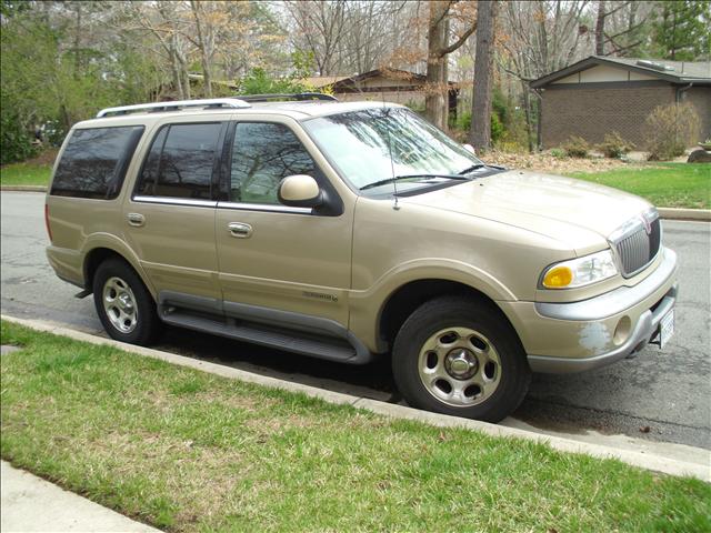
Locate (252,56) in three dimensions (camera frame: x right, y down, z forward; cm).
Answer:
(-396, -812, 2520)

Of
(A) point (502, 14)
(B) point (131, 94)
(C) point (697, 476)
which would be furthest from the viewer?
(B) point (131, 94)

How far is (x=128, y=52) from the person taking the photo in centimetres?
2959

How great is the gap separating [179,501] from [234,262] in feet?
6.35

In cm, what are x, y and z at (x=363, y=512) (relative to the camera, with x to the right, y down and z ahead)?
(4, 104, 275)

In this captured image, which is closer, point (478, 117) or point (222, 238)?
point (222, 238)

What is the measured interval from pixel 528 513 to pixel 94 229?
4.32m

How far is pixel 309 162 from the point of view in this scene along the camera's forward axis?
4242mm

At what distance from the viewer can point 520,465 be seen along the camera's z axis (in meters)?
2.97

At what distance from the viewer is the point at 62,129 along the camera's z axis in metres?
33.6

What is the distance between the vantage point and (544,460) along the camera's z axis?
3.01 m

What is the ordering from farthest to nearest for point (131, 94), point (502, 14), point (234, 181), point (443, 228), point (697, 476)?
point (131, 94) → point (502, 14) → point (234, 181) → point (443, 228) → point (697, 476)

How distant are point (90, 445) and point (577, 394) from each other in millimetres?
3008

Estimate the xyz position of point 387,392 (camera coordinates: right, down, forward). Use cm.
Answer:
(22, 88, 455)

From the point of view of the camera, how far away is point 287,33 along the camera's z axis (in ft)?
83.5

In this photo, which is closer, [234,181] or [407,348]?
[407,348]

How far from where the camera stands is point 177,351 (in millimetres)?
5660

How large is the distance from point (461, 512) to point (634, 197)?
106 inches

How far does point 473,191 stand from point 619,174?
484 cm

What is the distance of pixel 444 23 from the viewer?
1870 cm

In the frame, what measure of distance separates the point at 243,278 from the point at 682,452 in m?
2.90

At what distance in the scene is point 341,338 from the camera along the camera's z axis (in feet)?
13.8

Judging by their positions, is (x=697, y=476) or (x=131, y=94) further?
(x=131, y=94)
